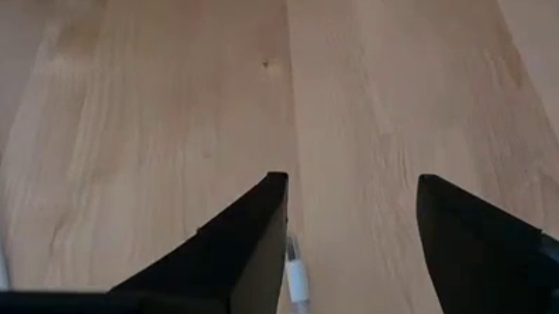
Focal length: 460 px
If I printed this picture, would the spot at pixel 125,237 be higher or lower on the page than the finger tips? lower
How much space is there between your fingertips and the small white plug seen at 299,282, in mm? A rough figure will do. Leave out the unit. 110
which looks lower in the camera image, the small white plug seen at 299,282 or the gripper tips the small white plug seen at 299,282
